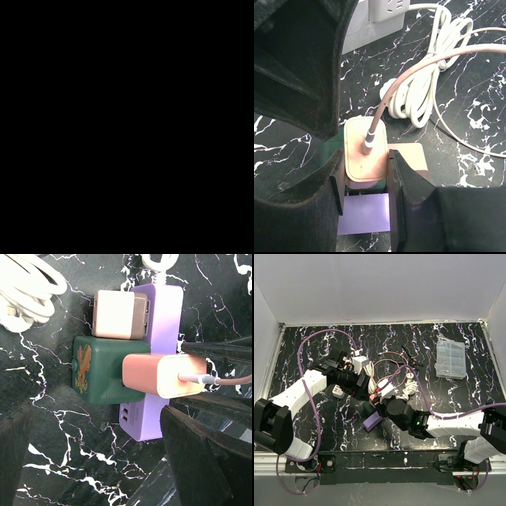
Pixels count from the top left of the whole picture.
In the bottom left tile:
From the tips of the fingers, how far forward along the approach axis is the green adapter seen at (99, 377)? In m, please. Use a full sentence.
Depth-wise, along the approach, the green adapter seen at (99, 377) lies in front of the fingers by 0.040 meters.

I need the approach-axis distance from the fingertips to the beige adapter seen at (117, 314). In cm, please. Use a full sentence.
For the fingertips to be even with the beige adapter seen at (117, 314), the arm must advance 9.0 centimeters.

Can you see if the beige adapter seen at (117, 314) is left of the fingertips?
No.

